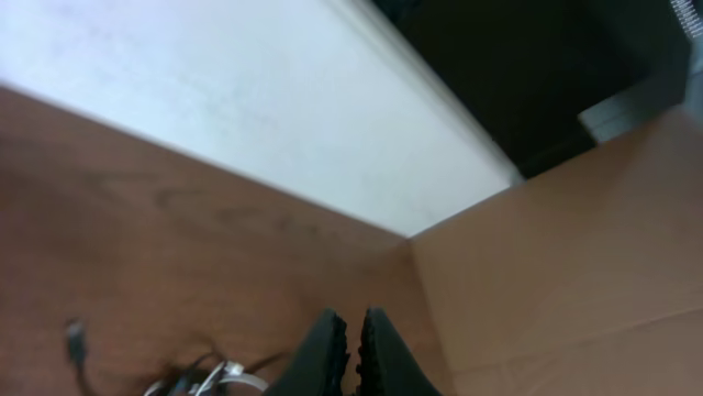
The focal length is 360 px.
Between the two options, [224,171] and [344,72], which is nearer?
[344,72]

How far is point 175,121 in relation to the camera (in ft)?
1.81

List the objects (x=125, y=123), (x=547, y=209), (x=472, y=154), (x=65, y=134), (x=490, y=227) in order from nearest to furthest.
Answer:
1. (x=65, y=134)
2. (x=125, y=123)
3. (x=472, y=154)
4. (x=547, y=209)
5. (x=490, y=227)

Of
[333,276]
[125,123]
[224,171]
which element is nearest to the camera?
[125,123]

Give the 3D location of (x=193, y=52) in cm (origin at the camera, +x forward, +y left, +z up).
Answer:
(46.2, 20.9, 19.0)

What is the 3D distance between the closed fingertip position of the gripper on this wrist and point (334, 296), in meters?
0.68

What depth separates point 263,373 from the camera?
531mm

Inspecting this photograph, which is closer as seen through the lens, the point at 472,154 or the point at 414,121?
the point at 414,121

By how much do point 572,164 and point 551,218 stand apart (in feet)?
0.49

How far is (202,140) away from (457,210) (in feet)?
2.49

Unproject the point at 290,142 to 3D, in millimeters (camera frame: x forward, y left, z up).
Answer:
(660, 118, 103)

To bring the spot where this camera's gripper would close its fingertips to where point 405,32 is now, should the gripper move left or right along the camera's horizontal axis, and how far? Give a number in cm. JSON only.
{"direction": "right", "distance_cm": 8.3}

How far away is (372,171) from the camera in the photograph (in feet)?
2.65

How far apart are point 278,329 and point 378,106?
420 mm

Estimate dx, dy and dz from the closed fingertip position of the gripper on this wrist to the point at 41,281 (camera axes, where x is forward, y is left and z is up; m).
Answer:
(0.286, 0.337, -0.056)

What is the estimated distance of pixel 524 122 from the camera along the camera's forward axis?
827 millimetres

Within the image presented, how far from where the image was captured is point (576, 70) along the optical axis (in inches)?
28.37

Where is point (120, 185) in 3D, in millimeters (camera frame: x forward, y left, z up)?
(502, 332, 18)

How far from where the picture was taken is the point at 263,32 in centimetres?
46.5

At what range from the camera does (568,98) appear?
2.584 ft

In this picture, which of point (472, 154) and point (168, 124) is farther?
point (472, 154)

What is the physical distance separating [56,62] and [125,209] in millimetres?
196

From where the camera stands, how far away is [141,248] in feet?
1.58

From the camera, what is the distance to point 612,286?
31.12 inches

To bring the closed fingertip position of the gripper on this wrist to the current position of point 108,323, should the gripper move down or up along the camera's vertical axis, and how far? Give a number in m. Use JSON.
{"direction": "down", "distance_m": 0.112}

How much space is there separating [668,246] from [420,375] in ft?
3.12

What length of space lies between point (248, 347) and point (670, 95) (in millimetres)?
1053
